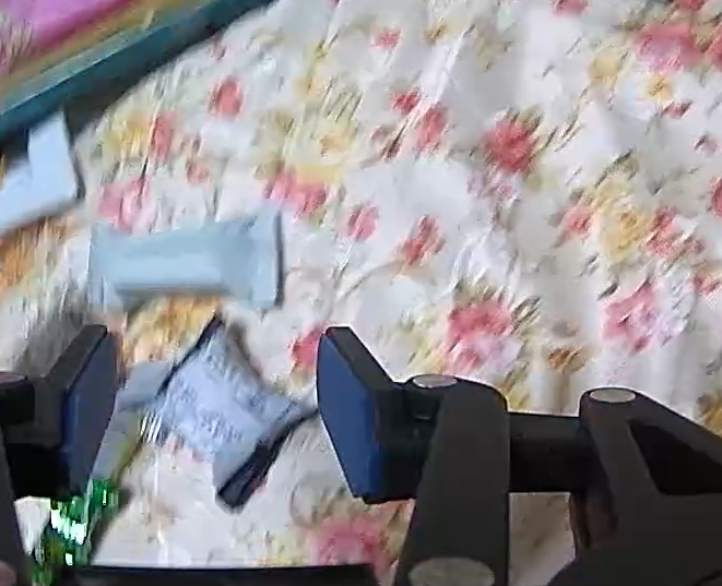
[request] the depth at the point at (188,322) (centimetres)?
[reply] 32.0
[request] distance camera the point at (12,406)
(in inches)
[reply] 3.5
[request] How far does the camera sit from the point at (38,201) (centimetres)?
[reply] 33.6
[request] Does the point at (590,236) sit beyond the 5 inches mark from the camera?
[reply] Yes
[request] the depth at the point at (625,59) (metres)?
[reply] 0.308
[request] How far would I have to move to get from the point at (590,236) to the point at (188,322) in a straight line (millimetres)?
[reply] 159
